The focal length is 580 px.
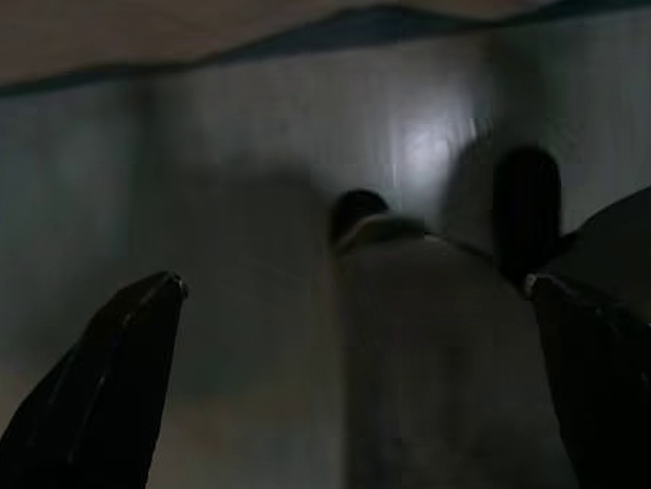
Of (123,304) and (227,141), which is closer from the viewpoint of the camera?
(123,304)

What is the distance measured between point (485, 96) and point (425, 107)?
62 millimetres

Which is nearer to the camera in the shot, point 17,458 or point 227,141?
point 17,458

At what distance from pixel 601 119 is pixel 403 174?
211mm

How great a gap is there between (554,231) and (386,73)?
235 mm

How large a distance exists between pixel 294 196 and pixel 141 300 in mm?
522

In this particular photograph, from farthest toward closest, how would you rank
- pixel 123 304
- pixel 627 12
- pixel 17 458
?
pixel 627 12 > pixel 123 304 > pixel 17 458

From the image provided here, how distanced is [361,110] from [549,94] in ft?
0.634

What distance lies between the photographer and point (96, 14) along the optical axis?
0.311 metres

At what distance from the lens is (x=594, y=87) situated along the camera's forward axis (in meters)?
0.591

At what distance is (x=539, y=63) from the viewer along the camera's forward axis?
0.585m

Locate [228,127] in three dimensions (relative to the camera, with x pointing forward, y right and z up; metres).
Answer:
(0.595, -0.101, 0.121)

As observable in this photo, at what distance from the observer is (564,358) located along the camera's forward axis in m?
0.098

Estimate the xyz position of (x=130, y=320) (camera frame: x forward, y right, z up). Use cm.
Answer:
(8.6, -2.9, -1.1)

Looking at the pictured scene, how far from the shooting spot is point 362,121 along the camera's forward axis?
59.7cm

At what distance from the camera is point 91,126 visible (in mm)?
592

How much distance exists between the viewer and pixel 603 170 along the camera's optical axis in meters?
0.608

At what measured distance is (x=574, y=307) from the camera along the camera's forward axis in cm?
9.5

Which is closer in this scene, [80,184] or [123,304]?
[123,304]

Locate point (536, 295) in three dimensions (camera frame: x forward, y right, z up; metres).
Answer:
(0.108, 0.039, -0.009)

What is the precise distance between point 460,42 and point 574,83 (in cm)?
12.5

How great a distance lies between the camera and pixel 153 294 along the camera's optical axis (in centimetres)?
9.6

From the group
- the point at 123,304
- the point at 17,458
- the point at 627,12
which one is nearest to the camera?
the point at 17,458
